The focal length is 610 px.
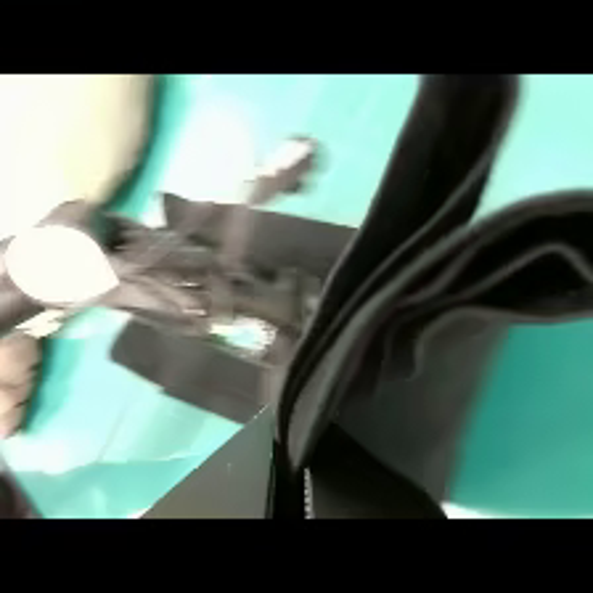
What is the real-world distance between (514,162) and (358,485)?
36.4 centimetres

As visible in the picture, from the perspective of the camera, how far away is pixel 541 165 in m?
0.405

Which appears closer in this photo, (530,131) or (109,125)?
(530,131)

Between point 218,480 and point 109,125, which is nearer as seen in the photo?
point 218,480

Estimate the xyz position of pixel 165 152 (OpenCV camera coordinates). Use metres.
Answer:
(-0.099, -0.191, 0.654)

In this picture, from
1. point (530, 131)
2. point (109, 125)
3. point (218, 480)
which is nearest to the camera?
point (218, 480)

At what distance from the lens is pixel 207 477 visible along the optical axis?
119 mm

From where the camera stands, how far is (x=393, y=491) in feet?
0.376

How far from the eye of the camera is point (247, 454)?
0.131 metres

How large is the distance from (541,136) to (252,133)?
0.265m

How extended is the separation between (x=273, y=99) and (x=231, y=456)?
50.2 cm

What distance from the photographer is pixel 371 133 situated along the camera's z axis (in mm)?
492

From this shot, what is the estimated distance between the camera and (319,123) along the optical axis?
529 mm

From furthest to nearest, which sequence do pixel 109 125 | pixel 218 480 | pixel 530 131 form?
1. pixel 109 125
2. pixel 530 131
3. pixel 218 480

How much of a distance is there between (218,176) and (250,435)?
488 millimetres

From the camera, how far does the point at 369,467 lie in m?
0.126

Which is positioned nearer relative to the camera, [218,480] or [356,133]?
[218,480]

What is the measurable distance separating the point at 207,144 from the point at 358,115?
17.4 centimetres

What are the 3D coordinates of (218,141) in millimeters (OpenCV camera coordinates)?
(-39, -188, 606)

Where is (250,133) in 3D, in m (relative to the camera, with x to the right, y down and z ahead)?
(-0.007, -0.187, 0.580)

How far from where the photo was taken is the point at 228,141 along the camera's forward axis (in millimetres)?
596

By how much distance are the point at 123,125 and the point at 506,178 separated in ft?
1.377

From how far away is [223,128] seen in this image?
605mm
